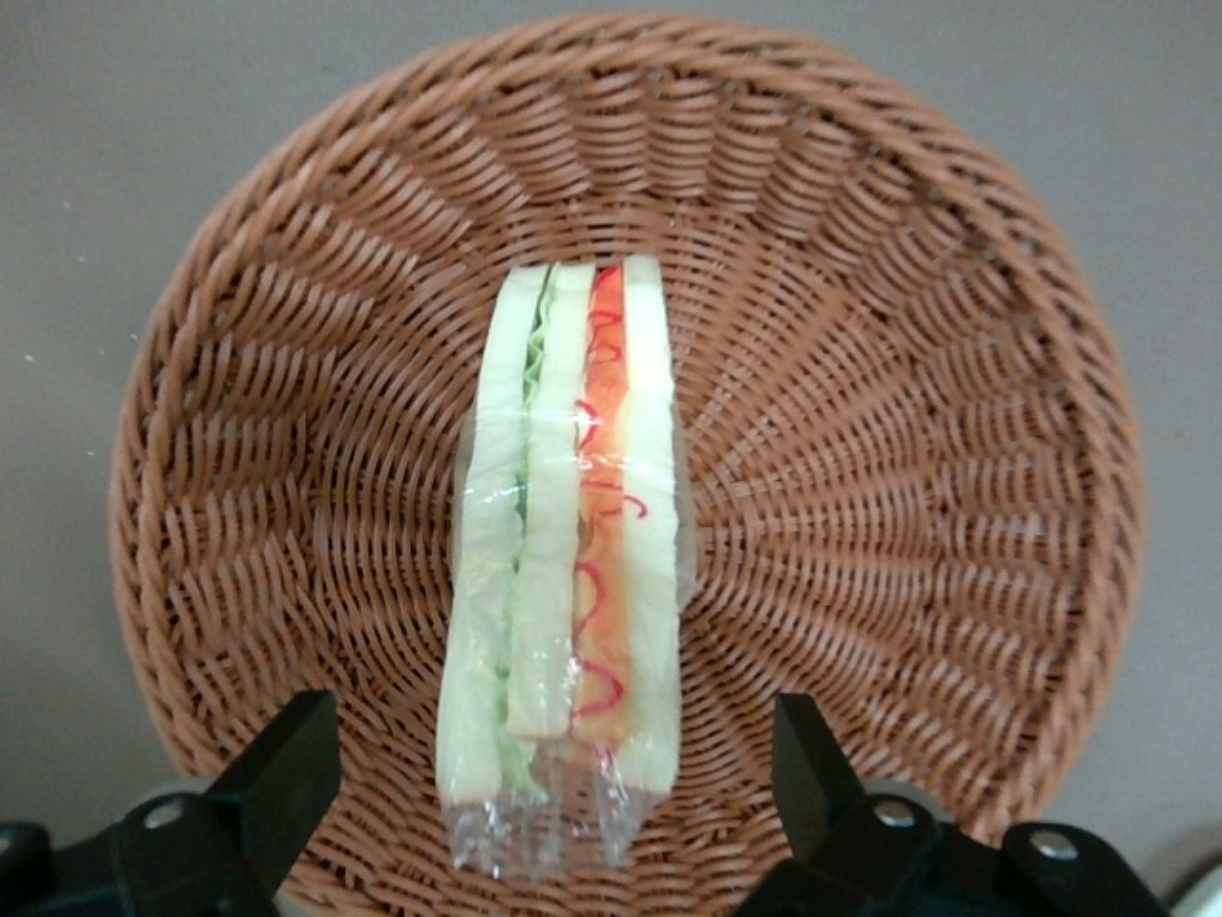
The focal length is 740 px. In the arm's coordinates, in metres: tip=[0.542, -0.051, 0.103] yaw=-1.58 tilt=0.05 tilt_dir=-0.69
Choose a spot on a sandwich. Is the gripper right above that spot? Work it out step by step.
Sandwich: pixel (564, 572)
Where the gripper would land: (561, 705)
Gap right in the image ≈ 0.001 m
Gap up in the image ≈ 0.030 m
Image right, in the arm's axes = (cos(yaw), sin(yaw)) = (cos(-1.58), sin(-1.58)) = (-0.009, -1.000)
Image up, in the arm's axes = (-sin(yaw), cos(yaw)) = (1.000, -0.009)
Move = gap right · image right + gap up · image up = 0.001 · (-0.009, -1.000) + 0.030 · (1.000, -0.009) = (0.030, -0.001) m
New position = tip + move = (0.542, -0.051) + (0.030, -0.001) = (0.572, -0.052) m
Length of the move = √(0.030² + (-0.001)²) = 0.030 m
Lined up (within 0.02 m)? 0.030 ≥ 0.02, so no
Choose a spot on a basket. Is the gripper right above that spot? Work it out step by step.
Basket: pixel (917, 344)
Where the gripper would land: (561, 705)
Gap right in the image ≈ 0.113 m
Gap up in the image ≈ 0.081 m
Image right, in the arm's axes = (cos(yaw), sin(yaw)) = (cos(-1.58), sin(-1.58)) = (-0.009, -1.000)
Image up, in the arm's axes = (-sin(yaw), cos(yaw)) = (1.000, -0.009)
Move = gap right · image right + gap up · image up = 0.113 · (-0.009, -1.000) + 0.081 · (1.000, -0.009) = (0.080, -0.114) m
New position = tip + move = (0.542, -0.051) + (0.080, -0.114) = (0.622, -0.165) m
Length of the move = √(0.080² + (-0.114)²) = 0.139 m
Lined up (within 0.02 m)? 0.139 ≥ 0.02, so no
